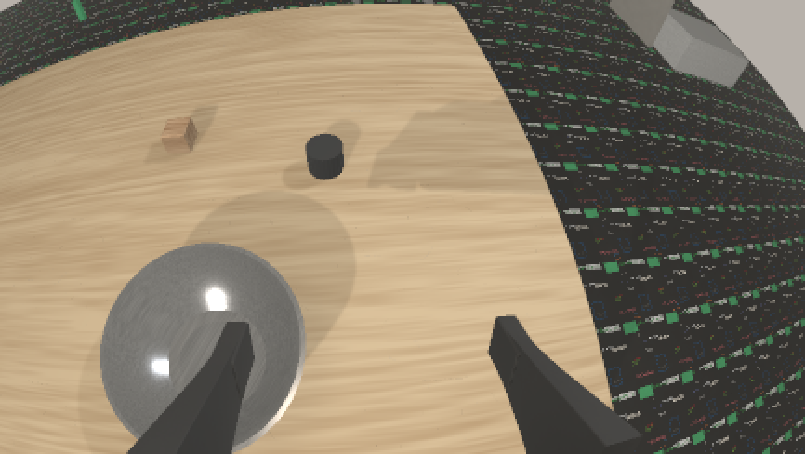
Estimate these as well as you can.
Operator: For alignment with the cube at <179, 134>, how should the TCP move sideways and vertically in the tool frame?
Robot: left: 15.7 cm, then up: 6.2 cm
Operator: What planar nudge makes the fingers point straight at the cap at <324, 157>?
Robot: left: 2.7 cm, then up: 4.2 cm
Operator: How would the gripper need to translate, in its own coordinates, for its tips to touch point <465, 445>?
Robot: right: 6.3 cm, then down: 10.5 cm, then forward: 2.7 cm
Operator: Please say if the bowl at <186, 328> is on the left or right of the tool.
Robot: left
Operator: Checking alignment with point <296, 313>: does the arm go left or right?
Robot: left
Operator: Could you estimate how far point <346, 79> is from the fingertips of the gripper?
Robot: 31.1 cm
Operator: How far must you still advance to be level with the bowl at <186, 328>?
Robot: 8.7 cm
